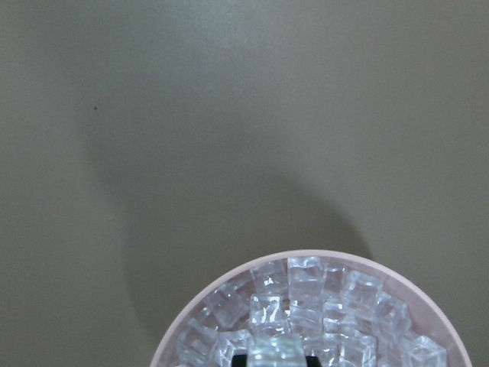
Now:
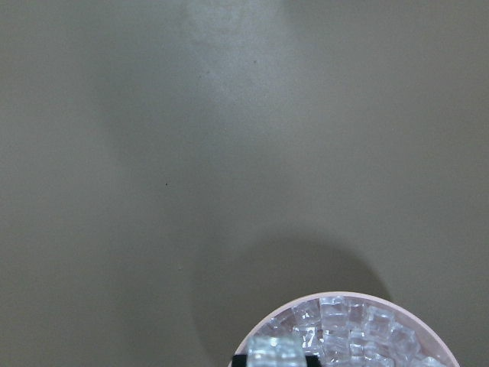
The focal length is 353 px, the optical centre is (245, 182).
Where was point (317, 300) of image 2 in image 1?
[284, 260]
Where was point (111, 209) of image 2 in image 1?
[19, 138]
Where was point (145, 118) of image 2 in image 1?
[68, 17]
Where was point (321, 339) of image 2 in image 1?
[287, 310]
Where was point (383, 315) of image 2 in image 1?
[369, 283]
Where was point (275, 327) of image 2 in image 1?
[228, 295]
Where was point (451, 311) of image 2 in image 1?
[443, 279]
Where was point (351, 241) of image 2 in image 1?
[331, 192]
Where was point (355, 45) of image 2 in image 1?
out of view
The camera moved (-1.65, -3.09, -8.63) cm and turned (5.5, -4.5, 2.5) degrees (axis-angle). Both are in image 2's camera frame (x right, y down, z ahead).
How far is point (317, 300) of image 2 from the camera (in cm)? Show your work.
Match in image 1: (284, 260)
Lens distortion: small
Without the rotation = (284, 260) rotated by (-5.5, 4.5, -2.5) degrees = (318, 295)
Parallax in y = 295 − 300 = -5 px, too small to triangulate
Depth by eye ≈ 31.4 cm
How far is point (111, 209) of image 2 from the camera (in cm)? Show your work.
Match in image 1: (19, 138)
Lens distortion: small
Without the rotation = (19, 138) rotated by (-5.5, 4.5, -2.5) degrees = (57, 182)
Parallax in x = 57 − 111 = -54 px
Pixels from centre = 57 − 245 = -188 px
Depth = (focal length × move right − pixels from centre × move ahead) / parallax = (353 × (-1.65) − (-188) × (-8.63)) / (-54) = (-582.45 − 1622.44) / (-54) = -2204.89 / (-54) = 40.8 cm
